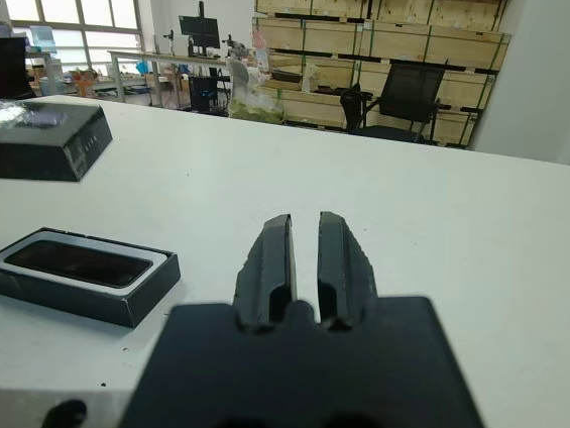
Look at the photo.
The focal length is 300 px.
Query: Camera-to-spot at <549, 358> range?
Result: 16.0 centimeters.
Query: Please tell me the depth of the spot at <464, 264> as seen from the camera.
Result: 24.5 centimeters.
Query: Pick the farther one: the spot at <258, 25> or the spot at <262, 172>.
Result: The spot at <258, 25>.
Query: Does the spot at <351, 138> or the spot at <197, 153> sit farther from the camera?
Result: The spot at <351, 138>.
